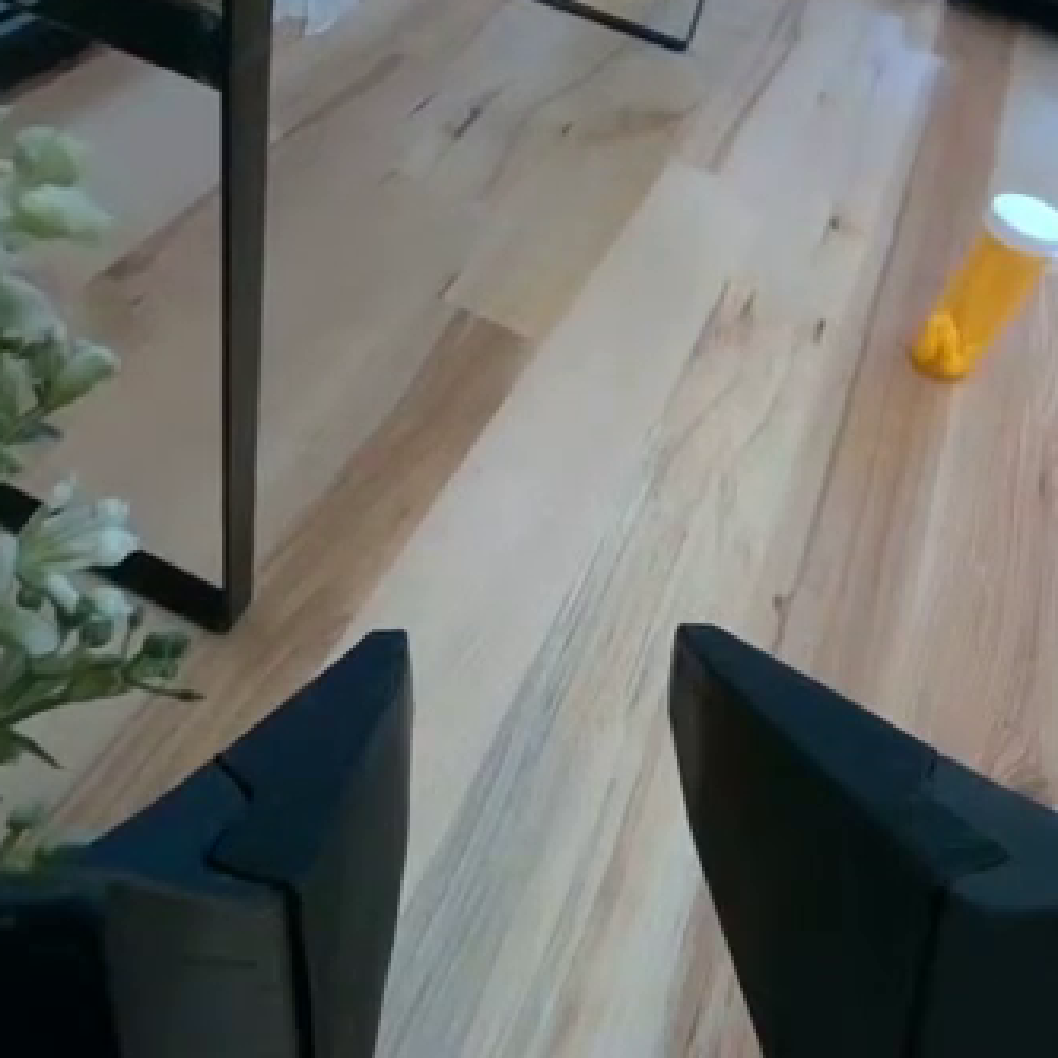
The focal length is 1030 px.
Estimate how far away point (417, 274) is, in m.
0.35
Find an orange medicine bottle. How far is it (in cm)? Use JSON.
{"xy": [1024, 236], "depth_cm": 31.9}
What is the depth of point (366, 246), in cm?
35.8
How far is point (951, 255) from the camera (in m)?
0.42
